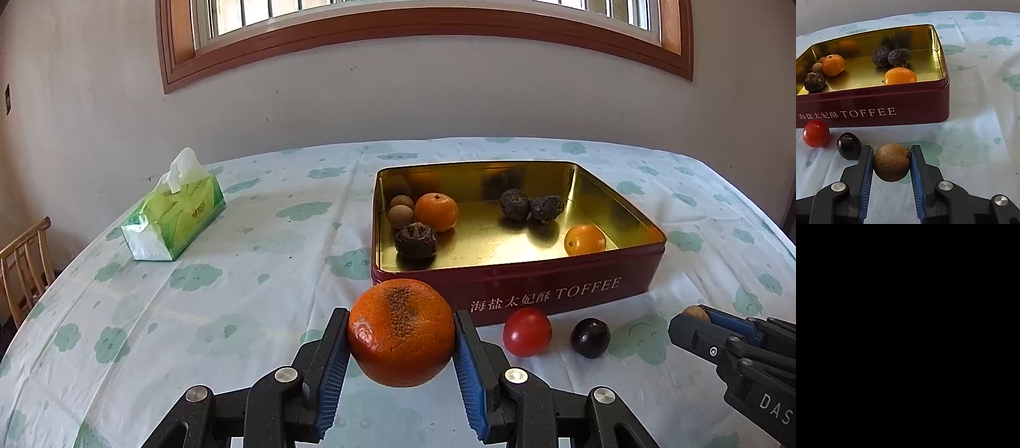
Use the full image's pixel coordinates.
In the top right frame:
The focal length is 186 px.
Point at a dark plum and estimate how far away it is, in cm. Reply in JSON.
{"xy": [849, 145], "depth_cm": 17.0}
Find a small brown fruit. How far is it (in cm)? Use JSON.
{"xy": [892, 162], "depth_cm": 11.0}
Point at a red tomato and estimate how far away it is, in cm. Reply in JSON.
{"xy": [815, 134], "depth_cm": 18.6}
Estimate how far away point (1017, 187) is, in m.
0.119
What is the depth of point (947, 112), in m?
0.192
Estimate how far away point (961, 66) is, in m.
0.267
